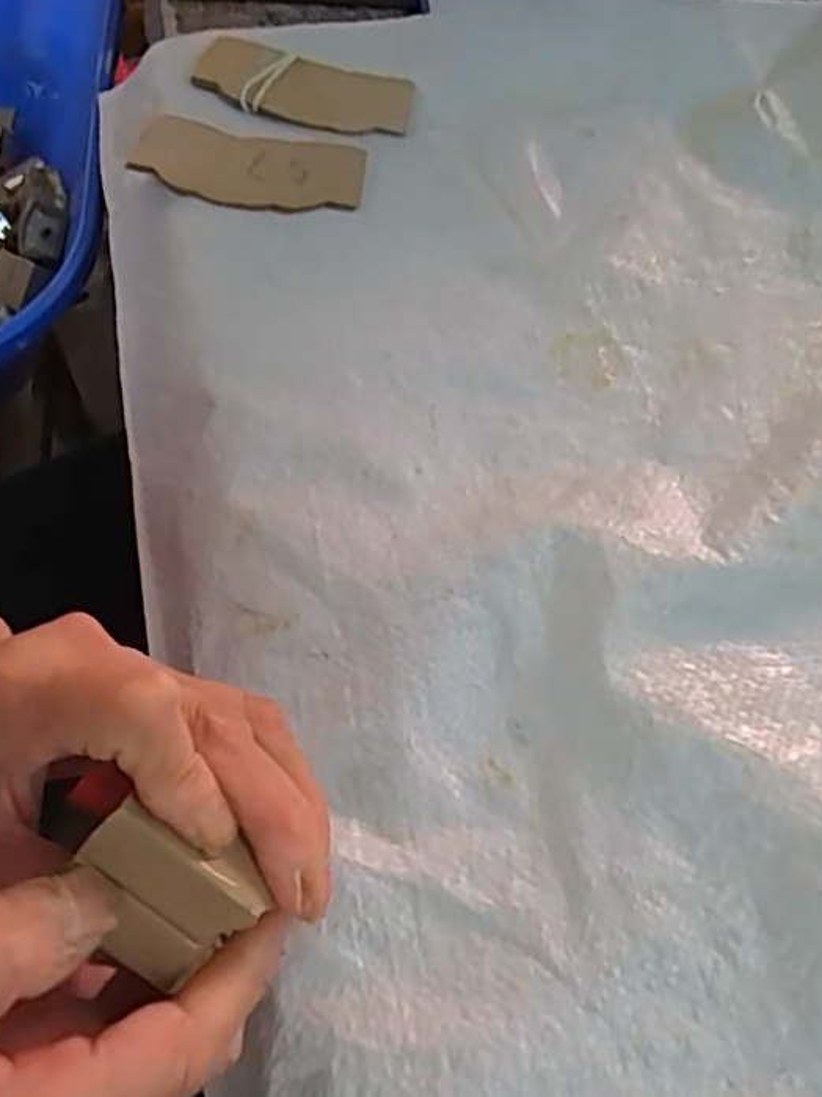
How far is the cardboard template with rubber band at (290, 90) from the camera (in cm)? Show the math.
Opposite edges: (194, 62), (410, 118)
Physical size: about 11.3 cm
Apparent size = sqrt((410 - 194)^2 + (118 - 62)^2) = 223 px
Focal length: about 900 px
Depth = focal length * physical size / apparent size = 900 * 11.3 / 223 = 45.6 cm
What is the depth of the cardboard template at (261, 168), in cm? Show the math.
Opposite edges: (129, 150), (362, 189)
Physical size: about 11.2 cm
Apparent size = sqrt((362 - 129)^2 + (189 - 150)^2) = 236 px
Depth = focal length * physical size / apparent size = 900 * 11.2 / 236 = 42.7 cm
